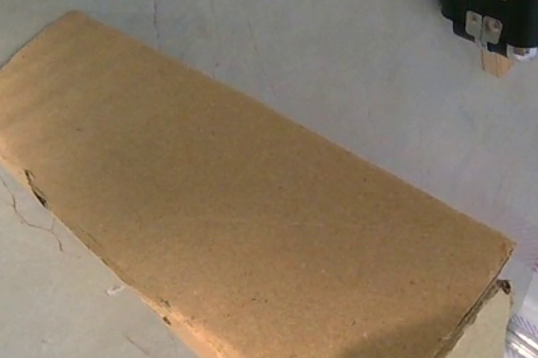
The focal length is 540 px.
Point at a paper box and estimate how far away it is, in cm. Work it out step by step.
Location: (227, 221)
Edges: (173, 327), (347, 152)
Size in pixels = √((347 - 173)² + (327 - 152)²) = 247 px
Real size ≈ 5.2 cm
Distance from the camera = focal length · real size / size in pixels = 540 · 5.2 / 247 = 11.4 cm
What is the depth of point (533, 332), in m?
0.940
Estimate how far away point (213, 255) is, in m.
0.112
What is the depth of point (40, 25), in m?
0.166
